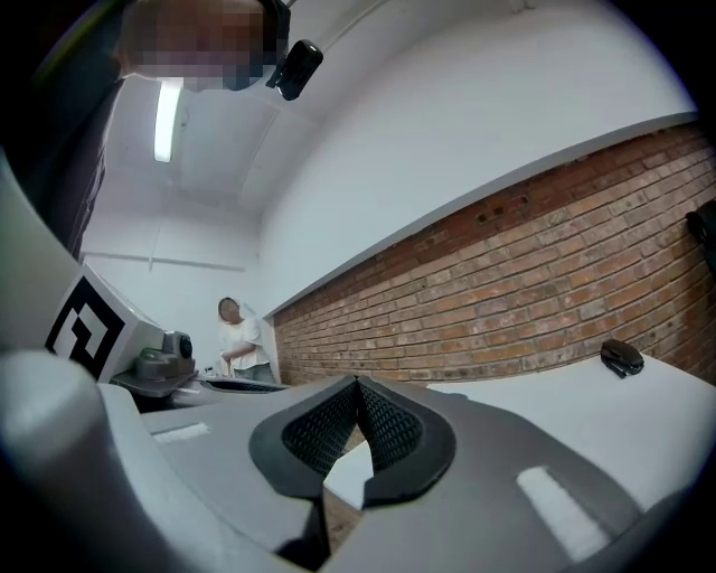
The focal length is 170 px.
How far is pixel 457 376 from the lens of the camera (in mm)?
579

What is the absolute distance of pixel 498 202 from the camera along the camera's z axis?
19.98 inches

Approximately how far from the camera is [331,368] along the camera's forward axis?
1126 mm

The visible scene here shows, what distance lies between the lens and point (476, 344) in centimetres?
54.8

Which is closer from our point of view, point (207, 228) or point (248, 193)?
point (207, 228)

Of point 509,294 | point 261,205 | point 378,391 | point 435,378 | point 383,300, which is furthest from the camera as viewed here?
point 261,205

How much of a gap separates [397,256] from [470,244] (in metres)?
0.34

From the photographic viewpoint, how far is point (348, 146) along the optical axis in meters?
0.97

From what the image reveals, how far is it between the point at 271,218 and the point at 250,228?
1.919ft

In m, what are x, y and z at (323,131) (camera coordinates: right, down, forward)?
(-0.337, -1.491, 1.263)

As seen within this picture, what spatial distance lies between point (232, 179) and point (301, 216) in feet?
5.19

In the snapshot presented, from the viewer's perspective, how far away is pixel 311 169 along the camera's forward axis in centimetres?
131.9

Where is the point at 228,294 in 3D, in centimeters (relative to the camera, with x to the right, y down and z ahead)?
(-163.8, 9.7, 182.0)

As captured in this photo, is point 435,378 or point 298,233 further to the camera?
point 298,233

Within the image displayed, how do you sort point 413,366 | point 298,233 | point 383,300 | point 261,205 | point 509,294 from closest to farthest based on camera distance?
point 509,294
point 413,366
point 383,300
point 298,233
point 261,205

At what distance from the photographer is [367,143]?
846 millimetres

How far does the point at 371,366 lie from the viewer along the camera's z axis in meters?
0.89

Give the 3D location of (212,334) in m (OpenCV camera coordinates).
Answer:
(-1.687, 0.538, 1.543)

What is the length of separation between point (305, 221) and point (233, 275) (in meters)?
1.45

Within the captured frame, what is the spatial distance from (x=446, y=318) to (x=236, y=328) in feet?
5.36

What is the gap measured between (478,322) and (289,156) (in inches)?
95.19

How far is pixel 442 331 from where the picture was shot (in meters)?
0.65

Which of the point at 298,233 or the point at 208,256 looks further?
the point at 208,256
